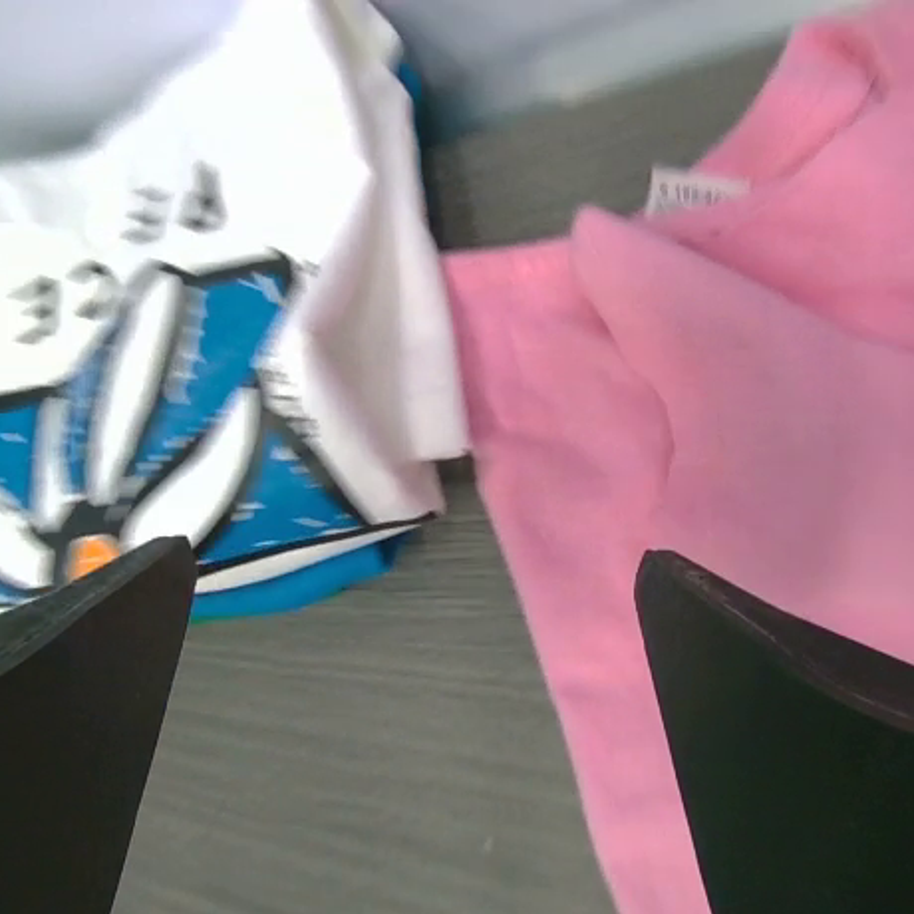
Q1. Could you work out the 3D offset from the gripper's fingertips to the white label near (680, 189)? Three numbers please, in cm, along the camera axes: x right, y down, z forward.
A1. [8.4, -10.9, 9.7]

